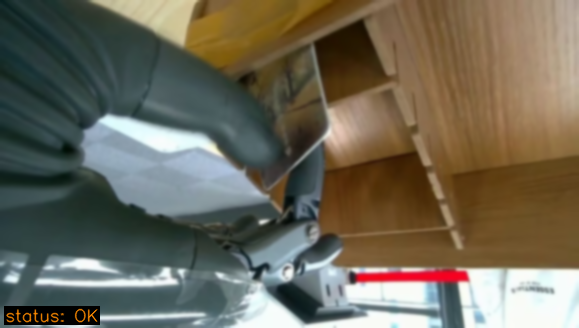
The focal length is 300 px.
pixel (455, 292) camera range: 3.0m
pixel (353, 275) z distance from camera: 1.6m
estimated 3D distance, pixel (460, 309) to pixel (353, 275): 2.1m
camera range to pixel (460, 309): 2.9m
